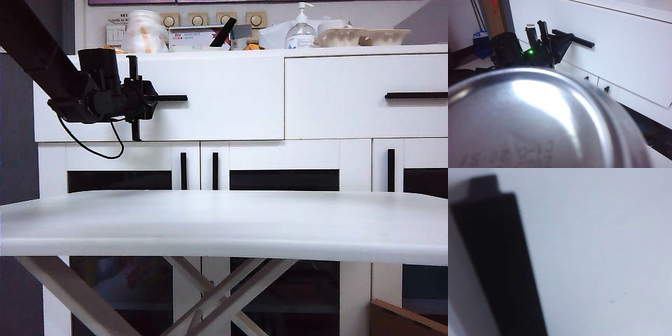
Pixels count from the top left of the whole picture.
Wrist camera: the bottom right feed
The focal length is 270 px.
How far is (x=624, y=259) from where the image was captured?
106mm

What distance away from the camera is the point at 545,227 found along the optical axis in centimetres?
9.1

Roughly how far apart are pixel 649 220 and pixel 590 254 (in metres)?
0.025

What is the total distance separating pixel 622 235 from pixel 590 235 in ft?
0.042

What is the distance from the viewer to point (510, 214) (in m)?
0.071

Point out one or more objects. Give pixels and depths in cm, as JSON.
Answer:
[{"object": "handle", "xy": [504, 287], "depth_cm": 7.6}]

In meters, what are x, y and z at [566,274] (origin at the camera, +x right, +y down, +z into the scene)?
(0.002, 0.009, 0.102)

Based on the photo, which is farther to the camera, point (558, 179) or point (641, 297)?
point (641, 297)

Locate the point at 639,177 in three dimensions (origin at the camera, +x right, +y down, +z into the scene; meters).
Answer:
(0.026, -0.025, 0.088)

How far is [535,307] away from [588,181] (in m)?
0.043

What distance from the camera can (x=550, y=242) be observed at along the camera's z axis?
3.71 inches

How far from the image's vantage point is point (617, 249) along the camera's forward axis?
0.103m

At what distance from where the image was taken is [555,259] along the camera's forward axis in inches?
3.87

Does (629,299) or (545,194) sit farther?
(629,299)

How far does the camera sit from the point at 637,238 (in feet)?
0.336

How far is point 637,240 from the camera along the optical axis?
10.3 centimetres
